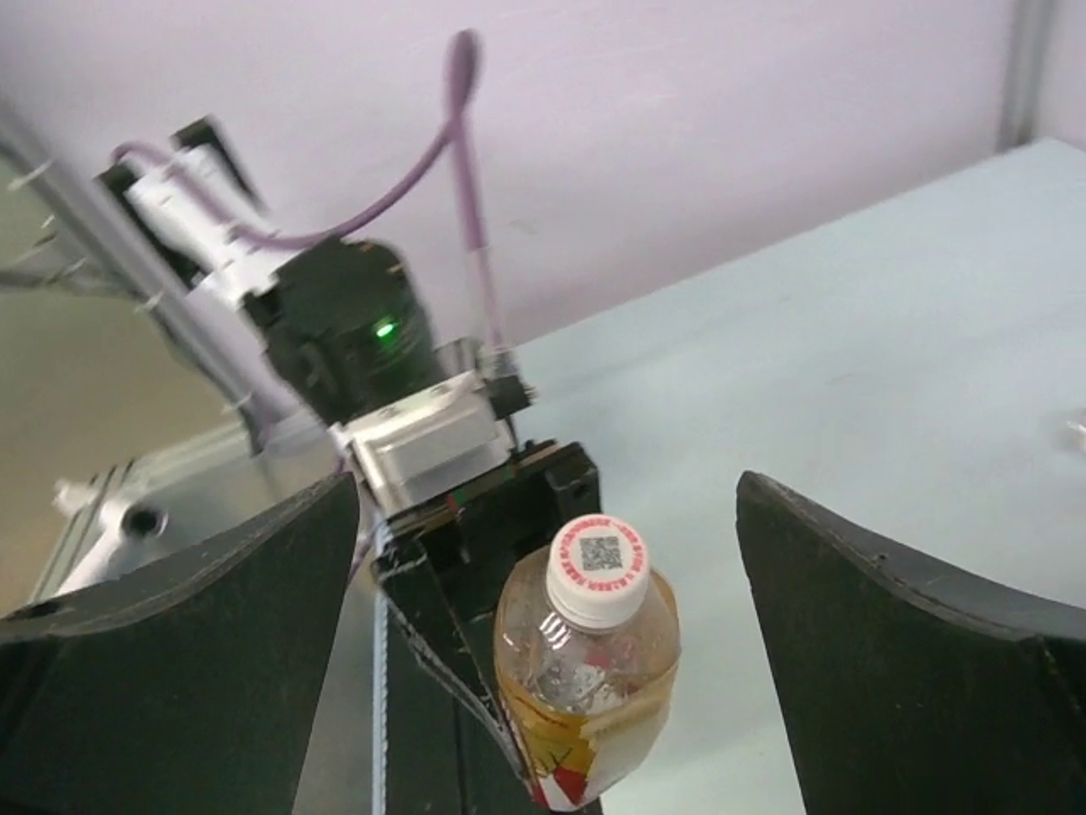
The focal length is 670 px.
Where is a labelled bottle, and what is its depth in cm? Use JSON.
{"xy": [586, 627], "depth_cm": 19.8}
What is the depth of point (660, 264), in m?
0.849
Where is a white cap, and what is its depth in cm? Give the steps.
Location: (598, 567)
Edge pixels: (598, 515), (598, 629)
Apparent size = 629 − 515 = 114 px
True size ≈ 3.3 cm
Distance = focal length × true size ÷ apparent size = 670 × 3.3 ÷ 114 = 19.4 cm
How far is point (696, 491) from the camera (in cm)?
58.2
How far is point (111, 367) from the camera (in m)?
0.810
